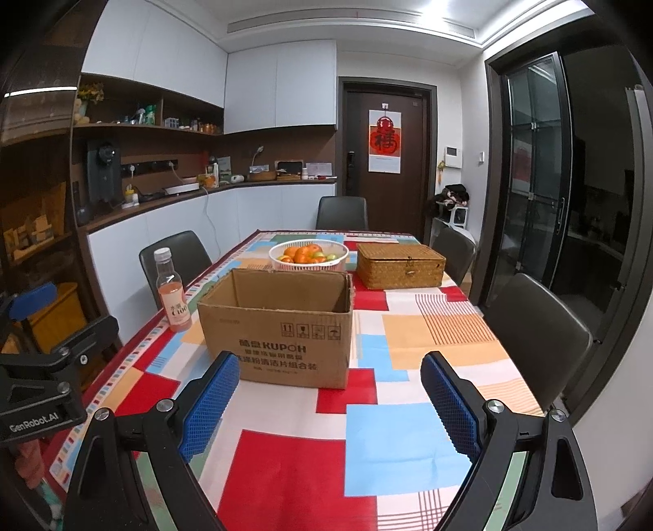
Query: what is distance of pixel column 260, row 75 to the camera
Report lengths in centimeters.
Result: Estimated at 159.1 centimeters.
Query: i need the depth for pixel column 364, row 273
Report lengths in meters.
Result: Approximately 0.748 meters.
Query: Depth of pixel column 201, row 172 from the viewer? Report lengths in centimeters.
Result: 208.1 centimeters or so.
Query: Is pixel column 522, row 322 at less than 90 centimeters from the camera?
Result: yes
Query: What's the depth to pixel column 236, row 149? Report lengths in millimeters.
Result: Around 2148 millimeters.
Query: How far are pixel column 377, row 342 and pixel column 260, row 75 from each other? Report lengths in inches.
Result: Roughly 91.2 inches in a straight line.
